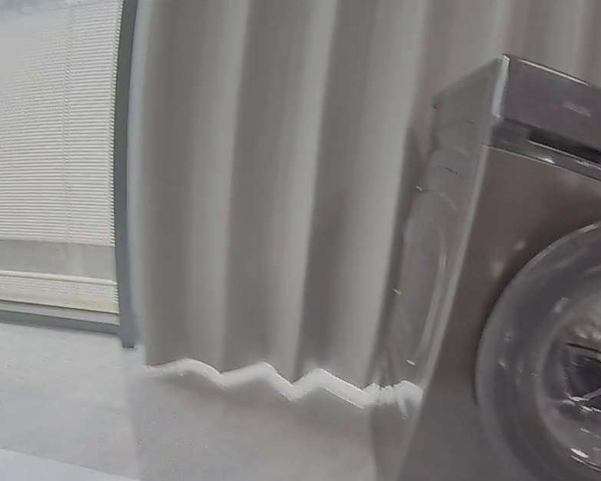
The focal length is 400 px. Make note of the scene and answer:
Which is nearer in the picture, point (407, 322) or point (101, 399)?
point (407, 322)

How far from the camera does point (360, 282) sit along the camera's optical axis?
106.8 cm

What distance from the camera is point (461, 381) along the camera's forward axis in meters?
0.555

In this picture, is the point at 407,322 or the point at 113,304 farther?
the point at 113,304

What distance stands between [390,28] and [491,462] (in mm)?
979

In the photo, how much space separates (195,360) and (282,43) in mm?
938

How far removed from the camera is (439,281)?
0.599 metres

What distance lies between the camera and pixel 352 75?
984 millimetres

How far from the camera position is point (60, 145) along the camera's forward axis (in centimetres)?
123.2

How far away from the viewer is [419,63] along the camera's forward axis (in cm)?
92.5

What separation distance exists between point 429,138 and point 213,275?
2.154ft

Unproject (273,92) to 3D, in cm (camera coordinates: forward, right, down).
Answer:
(101.3, -6.7, -37.1)

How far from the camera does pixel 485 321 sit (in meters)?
0.535

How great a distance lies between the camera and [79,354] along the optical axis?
1185 millimetres

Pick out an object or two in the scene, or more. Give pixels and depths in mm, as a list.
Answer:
- dark grey front-loading washing machine (459, 352): 548 mm

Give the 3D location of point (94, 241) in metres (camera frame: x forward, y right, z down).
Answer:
(1.317, -0.706, -0.025)

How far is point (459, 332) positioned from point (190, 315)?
0.831 meters

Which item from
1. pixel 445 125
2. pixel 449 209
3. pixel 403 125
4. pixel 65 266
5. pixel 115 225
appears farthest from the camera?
pixel 65 266
